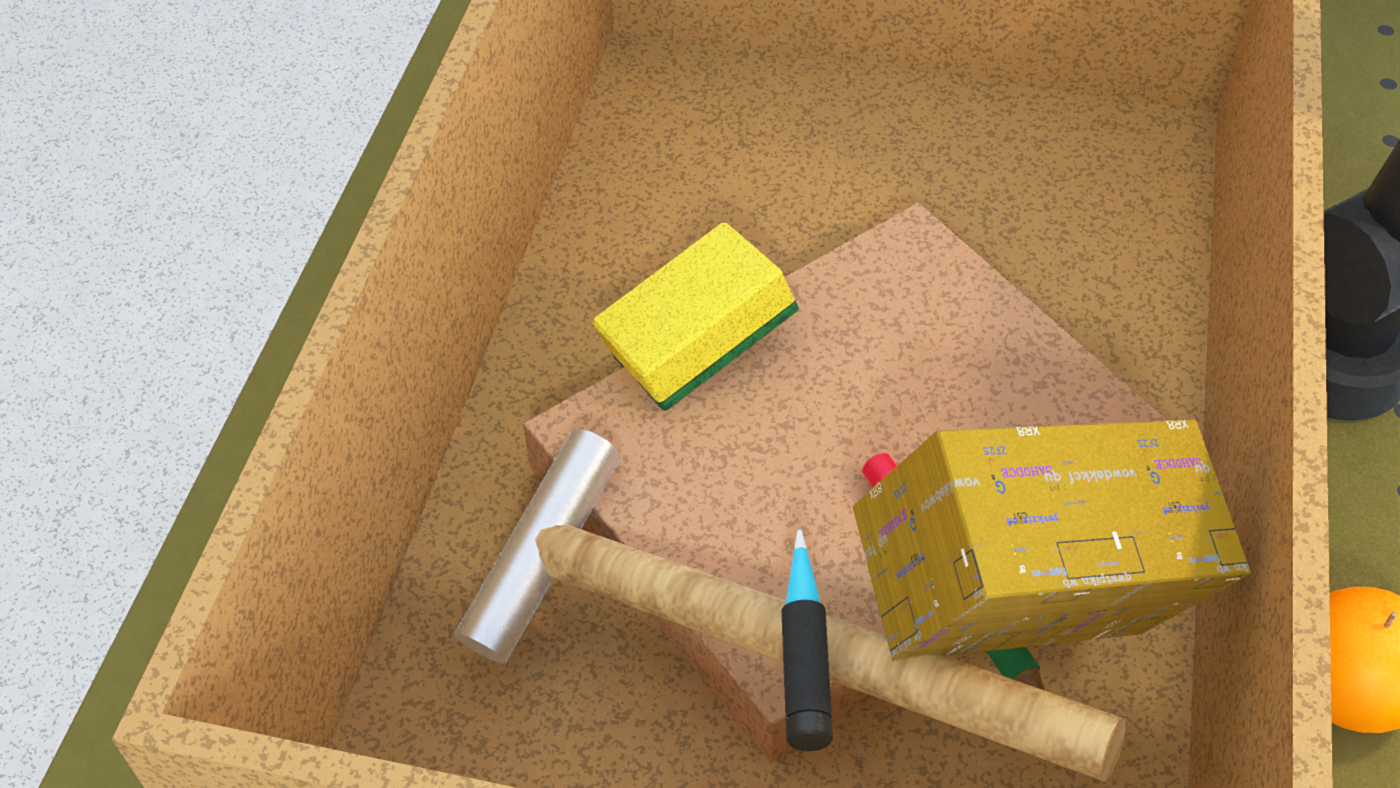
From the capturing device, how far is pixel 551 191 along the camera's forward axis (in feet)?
3.080

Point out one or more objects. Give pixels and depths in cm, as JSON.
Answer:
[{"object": "hammer", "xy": [757, 623], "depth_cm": 67.0}, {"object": "box", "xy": [1045, 536], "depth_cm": 60.0}]

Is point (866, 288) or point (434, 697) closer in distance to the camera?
point (434, 697)

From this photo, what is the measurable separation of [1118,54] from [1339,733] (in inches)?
16.67

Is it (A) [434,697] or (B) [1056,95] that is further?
(B) [1056,95]

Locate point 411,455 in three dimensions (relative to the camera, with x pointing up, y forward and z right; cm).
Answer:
(-2.9, 77.0, -13.7)

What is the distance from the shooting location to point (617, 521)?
751 millimetres

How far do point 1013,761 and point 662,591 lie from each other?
0.175 meters

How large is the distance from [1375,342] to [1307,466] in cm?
22.9

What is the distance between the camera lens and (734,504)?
0.756 m

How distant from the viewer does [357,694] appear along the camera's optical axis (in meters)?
0.741

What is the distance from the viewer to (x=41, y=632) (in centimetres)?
155.6

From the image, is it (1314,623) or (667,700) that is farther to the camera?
(667,700)

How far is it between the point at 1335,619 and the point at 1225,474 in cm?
8.2

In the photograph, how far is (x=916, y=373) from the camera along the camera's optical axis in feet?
2.632

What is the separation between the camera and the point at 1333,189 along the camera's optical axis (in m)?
0.935

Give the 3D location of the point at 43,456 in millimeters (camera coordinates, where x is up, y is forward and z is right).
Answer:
(-65, 1686, -685)

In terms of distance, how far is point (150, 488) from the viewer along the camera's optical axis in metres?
1.659
